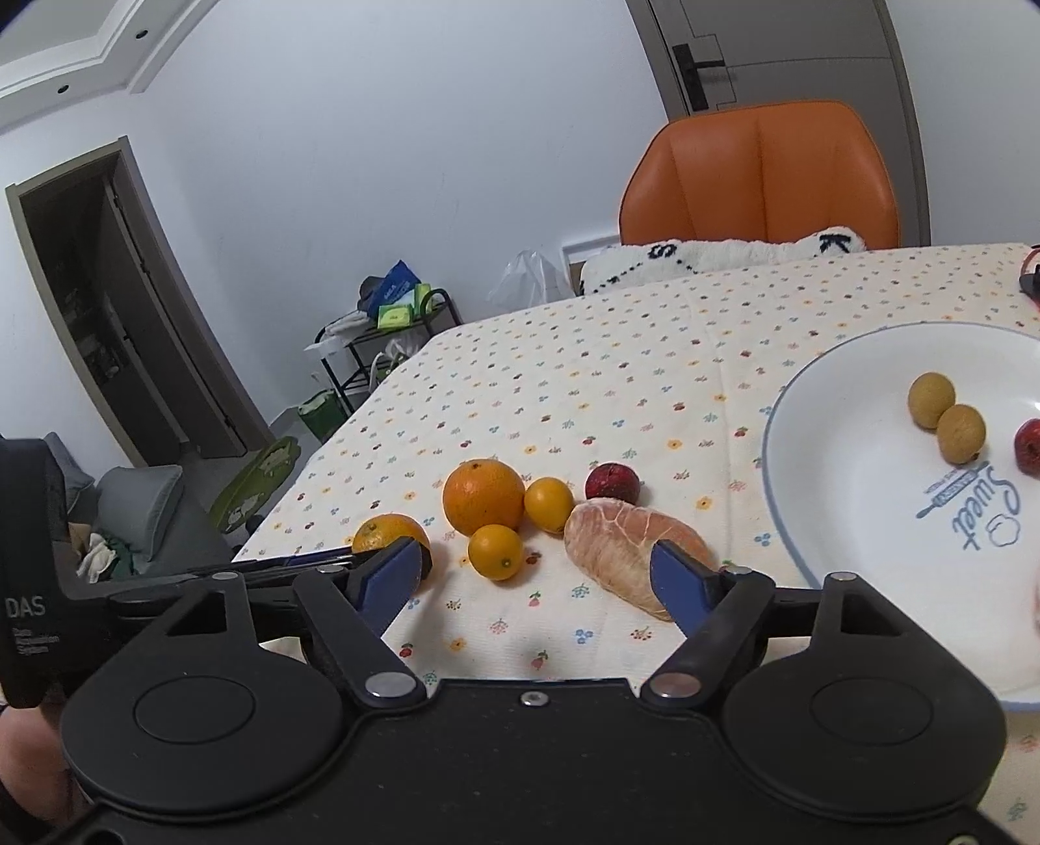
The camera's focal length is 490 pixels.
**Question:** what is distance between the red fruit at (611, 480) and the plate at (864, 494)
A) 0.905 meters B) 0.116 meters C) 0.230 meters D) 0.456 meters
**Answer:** B)

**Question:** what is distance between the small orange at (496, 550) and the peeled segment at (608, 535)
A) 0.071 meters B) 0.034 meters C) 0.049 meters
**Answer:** C)

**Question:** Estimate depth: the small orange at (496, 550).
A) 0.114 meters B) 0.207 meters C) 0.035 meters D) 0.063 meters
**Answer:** B)

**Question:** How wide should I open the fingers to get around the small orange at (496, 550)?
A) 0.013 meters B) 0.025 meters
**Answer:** B)

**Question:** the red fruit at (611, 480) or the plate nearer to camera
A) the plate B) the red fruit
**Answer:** A)

